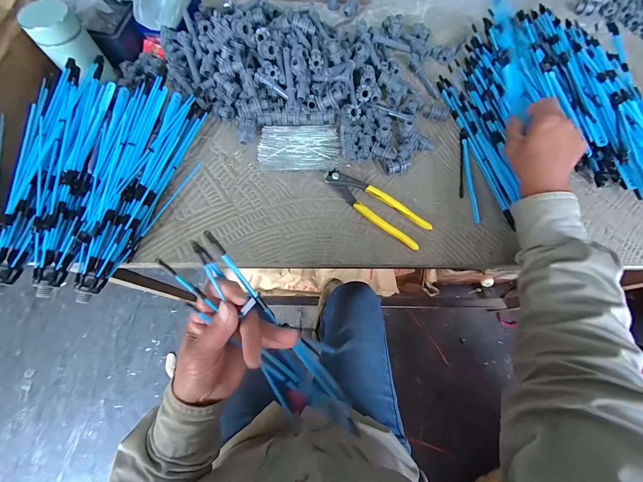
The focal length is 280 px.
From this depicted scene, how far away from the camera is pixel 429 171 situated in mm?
437

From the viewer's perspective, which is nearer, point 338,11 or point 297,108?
point 297,108

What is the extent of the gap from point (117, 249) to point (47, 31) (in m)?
0.32

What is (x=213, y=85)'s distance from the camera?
1.464 ft

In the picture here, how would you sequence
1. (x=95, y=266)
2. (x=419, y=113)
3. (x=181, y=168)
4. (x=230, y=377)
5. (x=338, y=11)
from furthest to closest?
1. (x=338, y=11)
2. (x=419, y=113)
3. (x=181, y=168)
4. (x=95, y=266)
5. (x=230, y=377)

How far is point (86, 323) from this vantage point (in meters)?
1.03

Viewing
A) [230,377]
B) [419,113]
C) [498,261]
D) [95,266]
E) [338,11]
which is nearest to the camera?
[230,377]

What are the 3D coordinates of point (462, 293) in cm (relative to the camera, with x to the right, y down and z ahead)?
(55.5, 20.8, 110.9)

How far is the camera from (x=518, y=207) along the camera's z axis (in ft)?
1.14

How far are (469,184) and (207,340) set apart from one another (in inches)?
15.89

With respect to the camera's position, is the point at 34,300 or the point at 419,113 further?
the point at 34,300

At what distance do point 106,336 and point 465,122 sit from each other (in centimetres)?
128.2

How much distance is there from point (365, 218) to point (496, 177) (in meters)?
0.21

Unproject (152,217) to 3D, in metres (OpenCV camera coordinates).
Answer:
(-0.237, -0.034, 0.394)

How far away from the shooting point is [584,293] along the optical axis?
28.3cm

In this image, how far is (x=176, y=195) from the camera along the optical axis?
40.4cm

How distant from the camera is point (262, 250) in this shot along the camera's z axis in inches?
15.18

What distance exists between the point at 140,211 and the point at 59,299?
3.399 ft

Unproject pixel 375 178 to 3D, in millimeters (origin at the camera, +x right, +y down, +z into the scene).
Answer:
(82, -96, 429)

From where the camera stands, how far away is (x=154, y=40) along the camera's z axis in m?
0.48

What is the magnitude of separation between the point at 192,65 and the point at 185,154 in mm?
153

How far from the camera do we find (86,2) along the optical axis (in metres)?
0.42
